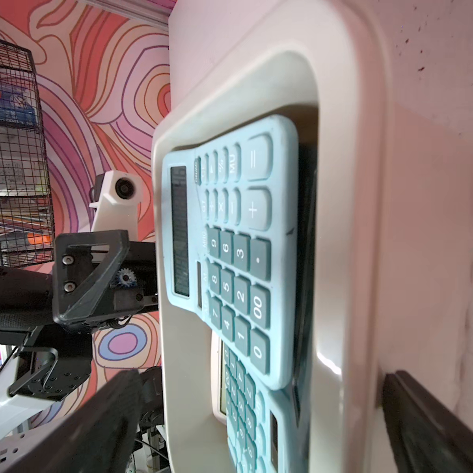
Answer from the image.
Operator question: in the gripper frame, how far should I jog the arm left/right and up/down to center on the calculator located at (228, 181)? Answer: left: 2 centimeters; up: 5 centimeters
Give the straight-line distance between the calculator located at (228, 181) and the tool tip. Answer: 9 centimeters
